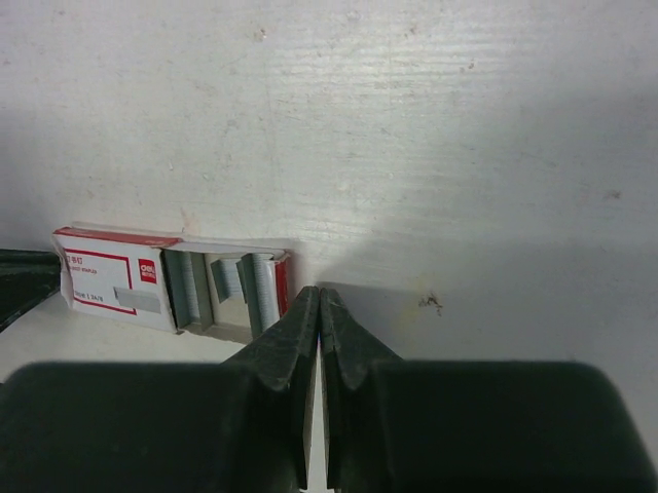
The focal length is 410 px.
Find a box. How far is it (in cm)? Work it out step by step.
Position in the image: (213, 288)
Opposite edges: (162, 328), (175, 236)
Size in the image = √((175 − 162)² + (328 − 236)²) = 93 px
Real size ≈ 4.0 cm
Depth = focal length × real size / size in the image = 410 × 4.0 / 93 = 17.6 cm
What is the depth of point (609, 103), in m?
0.102
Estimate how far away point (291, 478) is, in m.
0.072
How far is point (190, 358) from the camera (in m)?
0.188
